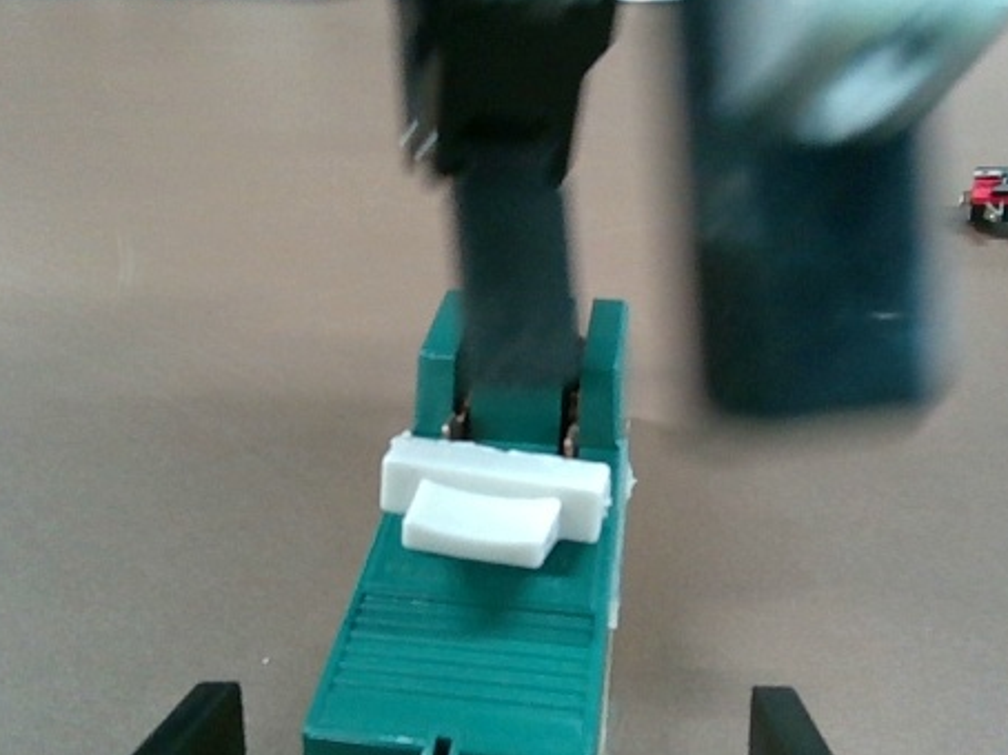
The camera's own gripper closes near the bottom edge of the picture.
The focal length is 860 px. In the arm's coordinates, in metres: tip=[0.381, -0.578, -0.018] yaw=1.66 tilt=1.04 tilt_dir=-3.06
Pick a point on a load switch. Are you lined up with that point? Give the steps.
Load switch: pixel (476, 667)
Going straight down, the gripper lands at: (496, 734)
Offset right in the image ≈ -0.001 m
Offset up in the image ≈ -0.012 m (measured parallel to the ground, though from here the point appears above the landing spot)
Image right, in the arm's axes = (cos(yaw), sin(yaw)) = (cos(1.66), sin(1.66)) = (-0.089, 0.996)
Image up, in the arm's axes = (-sin(yaw), cos(yaw)) = (-0.996, -0.089)
Move = offset right * image right + offset up * image up = -0.001 * (-0.089, 0.996) + (-0.012) * (-0.996, -0.089) = (0.012, 0.000) m
Target = tip + move = (0.381, -0.578) + (0.012, 0.000) = (0.393, -0.578) m
Length of the move = sqrt(0.012^2 + 0.000^2) = 0.012 m
Lined up (within 0.02 m)? 0.012 < 0.02, so yes
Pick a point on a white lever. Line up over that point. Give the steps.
White lever: pixel (489, 502)
Going straight down, the gripper lands at: (496, 734)
Offset right in the image ≈ -0.001 m
Offset up in the image ≈ 0.016 m
Image right, in the arm's axes = (cos(yaw), sin(yaw)) = (cos(1.66), sin(1.66)) = (-0.089, 0.996)
Image up, in the arm's axes = (-sin(yaw), cos(yaw)) = (-0.996, -0.089)
Move = offset right * image right + offset up * image up = -0.001 * (-0.089, 0.996) + 0.016 * (-0.996, -0.089) = (-0.016, -0.002) m
Target = tip + move = (0.381, -0.578) + (-0.016, -0.002) = (0.365, -0.580) m
Length of the move = sqrt((-0.016)^2 + (-0.002)^2) = 0.016 m
Already lined up (within 0.02 m)? 0.016 < 0.02, so yes
